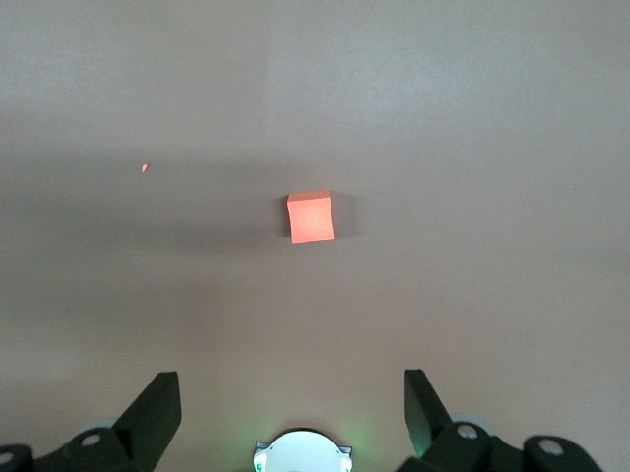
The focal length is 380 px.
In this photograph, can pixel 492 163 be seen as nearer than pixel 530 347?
Yes

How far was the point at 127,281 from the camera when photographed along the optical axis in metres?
0.64

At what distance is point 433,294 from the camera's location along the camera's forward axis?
0.64 m

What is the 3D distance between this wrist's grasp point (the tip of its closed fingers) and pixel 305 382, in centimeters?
57.1

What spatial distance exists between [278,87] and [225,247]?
0.26 m

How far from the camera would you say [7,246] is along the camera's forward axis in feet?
2.06

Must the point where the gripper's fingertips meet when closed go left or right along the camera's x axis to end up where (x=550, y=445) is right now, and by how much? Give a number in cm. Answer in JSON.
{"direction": "right", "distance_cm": 6.9}

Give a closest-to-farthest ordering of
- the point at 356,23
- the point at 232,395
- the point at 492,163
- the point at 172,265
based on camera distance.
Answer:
the point at 356,23
the point at 492,163
the point at 172,265
the point at 232,395

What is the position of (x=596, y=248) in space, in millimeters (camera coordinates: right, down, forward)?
(451, 17, 611)

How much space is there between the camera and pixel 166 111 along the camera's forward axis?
56.1 centimetres

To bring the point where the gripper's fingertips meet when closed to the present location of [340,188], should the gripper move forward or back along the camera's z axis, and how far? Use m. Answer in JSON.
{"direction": "forward", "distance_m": 0.427}

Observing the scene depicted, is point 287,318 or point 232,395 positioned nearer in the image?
point 287,318

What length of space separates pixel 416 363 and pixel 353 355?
11.4 cm

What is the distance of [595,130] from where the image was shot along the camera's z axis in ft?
1.83

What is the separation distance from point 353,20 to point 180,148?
311 mm

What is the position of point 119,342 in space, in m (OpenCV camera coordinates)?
(-0.355, 0.189, 0.679)

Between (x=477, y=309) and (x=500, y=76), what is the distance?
14.54 inches

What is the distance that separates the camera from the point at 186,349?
2.232 feet

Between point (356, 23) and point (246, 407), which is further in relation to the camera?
point (246, 407)

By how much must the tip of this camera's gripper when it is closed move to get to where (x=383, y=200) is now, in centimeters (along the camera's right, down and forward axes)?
(11.3, -11.8, 43.1)

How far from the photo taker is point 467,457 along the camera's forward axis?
94 mm

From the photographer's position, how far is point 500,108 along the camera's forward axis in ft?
1.81

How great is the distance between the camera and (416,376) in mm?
142

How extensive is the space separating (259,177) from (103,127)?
0.24 m

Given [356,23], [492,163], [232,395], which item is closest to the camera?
[356,23]

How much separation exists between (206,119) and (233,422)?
0.56 meters

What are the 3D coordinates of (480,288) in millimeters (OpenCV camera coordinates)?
(273, 86, 635)
